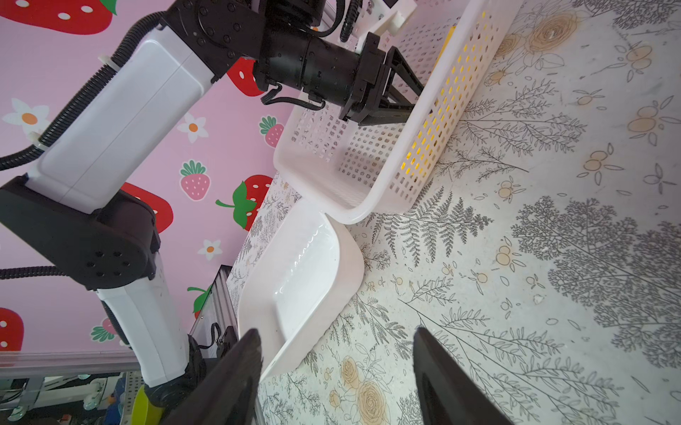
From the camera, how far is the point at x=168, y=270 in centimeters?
64.6 cm
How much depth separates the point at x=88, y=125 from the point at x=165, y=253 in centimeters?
42.7 cm
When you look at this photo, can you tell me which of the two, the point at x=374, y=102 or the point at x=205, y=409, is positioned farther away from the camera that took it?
The point at x=374, y=102
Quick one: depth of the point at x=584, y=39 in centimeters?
22.1 cm
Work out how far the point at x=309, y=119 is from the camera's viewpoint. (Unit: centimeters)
41.5 cm
